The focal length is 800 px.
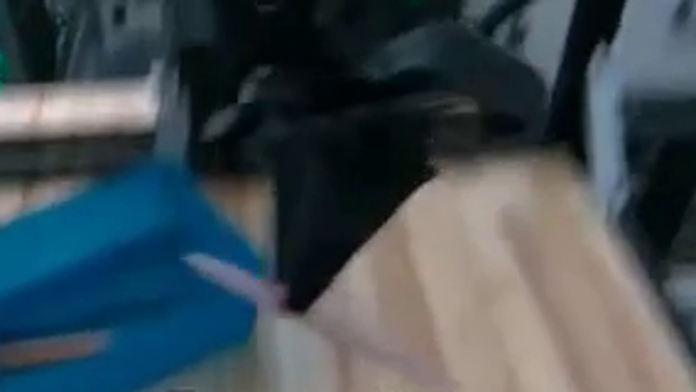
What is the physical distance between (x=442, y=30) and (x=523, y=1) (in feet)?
1.541

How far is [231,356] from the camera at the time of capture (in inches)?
24.79

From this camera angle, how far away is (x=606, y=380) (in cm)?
63.2

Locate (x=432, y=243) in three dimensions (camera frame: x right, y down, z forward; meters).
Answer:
(0.075, 0.046, 0.755)

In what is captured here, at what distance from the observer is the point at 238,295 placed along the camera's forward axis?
607 millimetres

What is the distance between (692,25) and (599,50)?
2404 mm

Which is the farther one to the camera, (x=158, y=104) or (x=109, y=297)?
(x=158, y=104)

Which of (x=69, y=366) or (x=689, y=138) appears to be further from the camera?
(x=689, y=138)

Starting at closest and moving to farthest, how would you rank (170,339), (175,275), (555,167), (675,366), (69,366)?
(69,366), (170,339), (675,366), (175,275), (555,167)

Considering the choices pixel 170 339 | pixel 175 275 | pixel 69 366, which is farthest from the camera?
pixel 175 275

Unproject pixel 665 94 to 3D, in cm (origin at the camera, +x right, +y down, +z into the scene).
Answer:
(33.7, -10.5, 94.0)

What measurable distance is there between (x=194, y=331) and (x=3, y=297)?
20.1 cm

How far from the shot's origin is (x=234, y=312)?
61.3 cm

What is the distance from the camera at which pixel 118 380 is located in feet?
1.875

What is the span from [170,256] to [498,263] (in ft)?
0.977

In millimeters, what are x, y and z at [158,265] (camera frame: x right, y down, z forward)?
(-175, 64, 712)

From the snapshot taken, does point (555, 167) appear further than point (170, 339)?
Yes

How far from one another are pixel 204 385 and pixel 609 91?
475 millimetres

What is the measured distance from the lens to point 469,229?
0.774 meters

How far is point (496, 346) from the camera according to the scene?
655 millimetres

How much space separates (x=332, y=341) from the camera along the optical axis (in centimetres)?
65.1

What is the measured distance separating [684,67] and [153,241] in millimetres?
2413

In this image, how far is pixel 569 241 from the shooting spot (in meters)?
0.766
